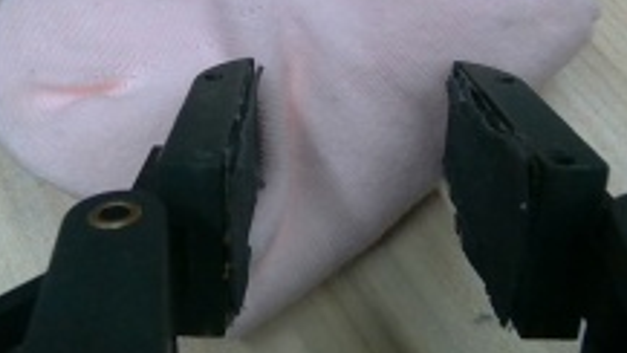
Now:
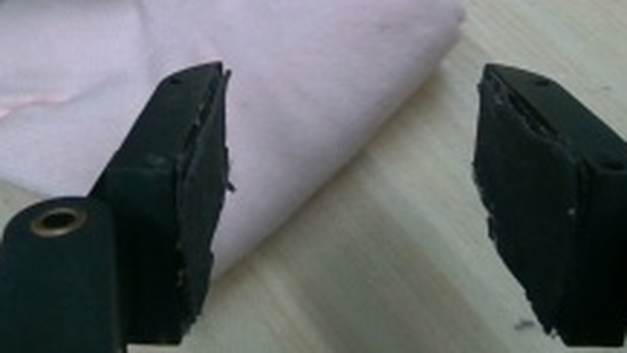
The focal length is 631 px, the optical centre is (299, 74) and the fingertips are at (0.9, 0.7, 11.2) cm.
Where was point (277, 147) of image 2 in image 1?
[374, 150]
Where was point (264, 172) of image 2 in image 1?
[360, 178]
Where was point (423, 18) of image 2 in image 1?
[554, 16]
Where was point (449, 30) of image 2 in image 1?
[581, 32]
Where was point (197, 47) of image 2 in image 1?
[281, 25]
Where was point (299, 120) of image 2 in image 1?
[399, 121]
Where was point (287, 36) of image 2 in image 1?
[390, 21]
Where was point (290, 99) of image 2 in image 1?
[390, 97]
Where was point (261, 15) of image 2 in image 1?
out of view
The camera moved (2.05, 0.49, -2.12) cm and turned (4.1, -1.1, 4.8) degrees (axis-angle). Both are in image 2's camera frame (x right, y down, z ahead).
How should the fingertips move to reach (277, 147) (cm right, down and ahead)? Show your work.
Match in image 1: (374, 150)
Lens distortion: small
With the camera's turn undone = (374, 150) rotated by (-4.1, 1.1, -4.8) degrees = (395, 189)
Disparity in x = 395 - 277 = 118 px
Pixels from centre = 395 - 299 = 96 px
Depth = (focal length * move right - pixels from centre * move ahead) / disparity = (631 * 2.05 - 96 * (-2.12)) / 118 = (1293.55 - (-203.52)) / 118 = 1497.07 / 118 = 12.7 cm
Right of the camera = (x - centre x) * depth / focal length = (277 - 299) * 12.7 / 631 = -0.4 cm
Down from the camera = (y - centre y) * depth / focal length = (147 - 74) * 12.7 / 631 = 1.5 cm
From the fingertips = (right, down, depth) - fingertips = (-0.4, 1.5, 12.7) - (0.9, 0.7, 11.2) = (-1.3, 0.8, 1.5) cm
Is that point where the fingertips would close? maybe
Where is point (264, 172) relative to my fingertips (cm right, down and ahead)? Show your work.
Match in image 1: (360, 178)
Lens distortion: small
With the camera's turn undone = (360, 178) rotated by (-4.1, 1.1, -4.8) degrees = (384, 219)
Disparity in x = 384 - 264 = 120 px
Pixels from centre = 384 - 299 = 85 px
Depth = (focal length * move right - pixels from centre * move ahead) / disparity = (631 * 2.05 - 85 * (-2.12)) / 120 = (1293.55 - (-180.2)) / 120 = 1473.75 / 120 = 12.3 cm
Right of the camera = (x - centre x) * depth / focal length = (264 - 299) * 12.3 / 631 = -0.7 cm
Down from the camera = (y - centre y) * depth / focal length = (172 - 74) * 12.3 / 631 = 1.9 cm
From the fingertips = (right, down, depth) - fingertips = (-0.7, 1.9, 12.3) - (0.9, 0.7, 11.2) = (-1.6, 1.2, 1.1) cm
Is that point where the fingertips would close? maybe
